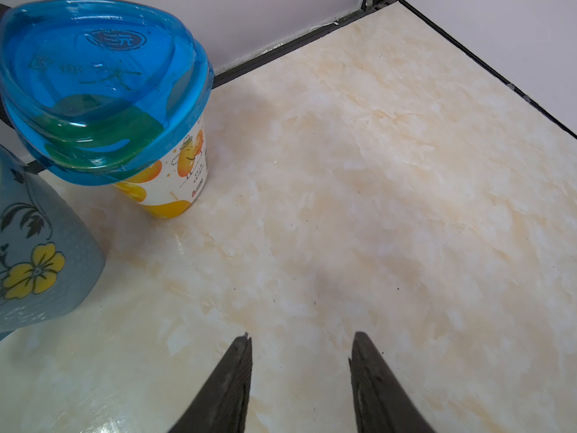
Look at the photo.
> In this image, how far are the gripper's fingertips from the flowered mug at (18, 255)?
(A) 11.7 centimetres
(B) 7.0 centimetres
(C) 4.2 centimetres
(A)
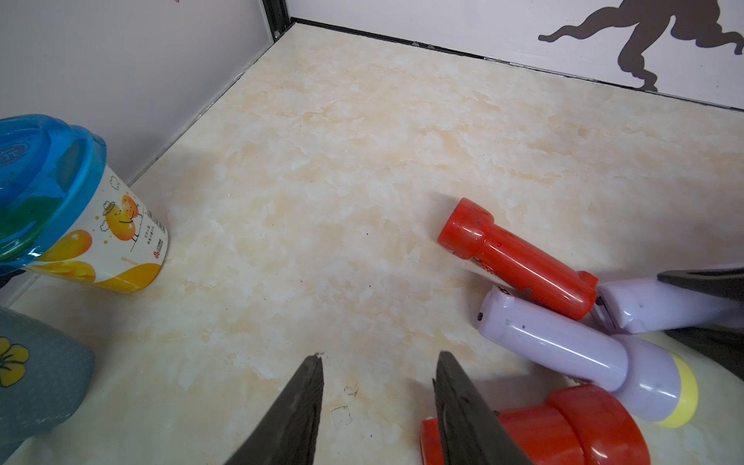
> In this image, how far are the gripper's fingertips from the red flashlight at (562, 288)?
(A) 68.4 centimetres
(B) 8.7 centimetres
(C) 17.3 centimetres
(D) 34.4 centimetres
(C)
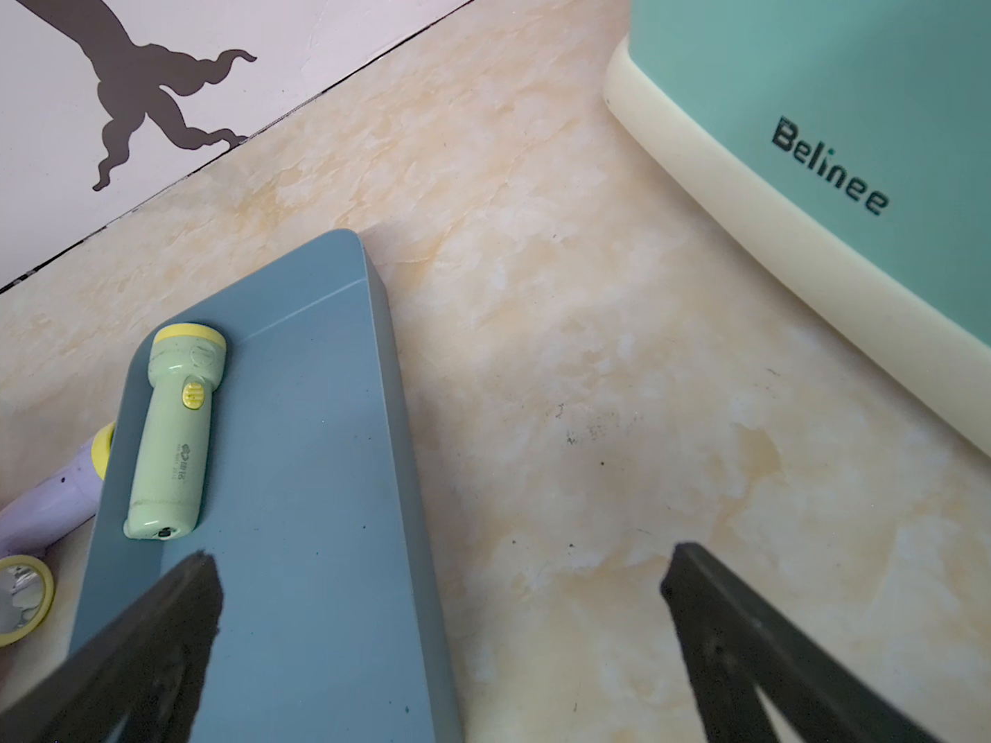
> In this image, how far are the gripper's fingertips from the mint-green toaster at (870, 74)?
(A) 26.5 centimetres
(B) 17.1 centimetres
(B)
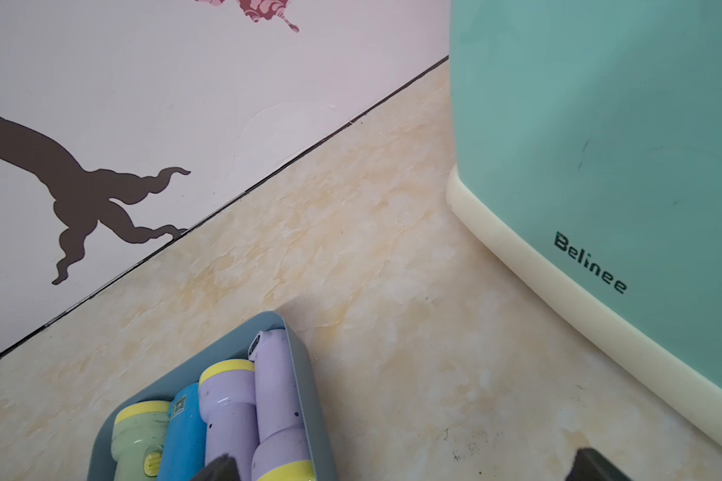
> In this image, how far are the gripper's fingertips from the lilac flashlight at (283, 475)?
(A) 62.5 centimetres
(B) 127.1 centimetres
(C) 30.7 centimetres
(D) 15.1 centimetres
(D)
